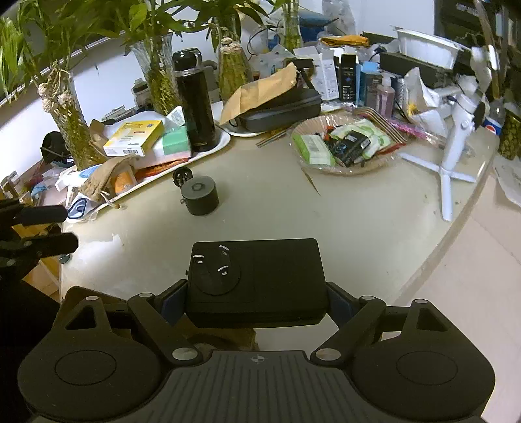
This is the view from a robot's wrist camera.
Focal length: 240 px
the flat black box major axis length:
75 mm
the flat black box aperture needed:
47 mm
shallower of the flat black box and the bench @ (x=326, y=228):
the flat black box
Euclidean the bench–the flat black box @ (x=257, y=281):
256 mm
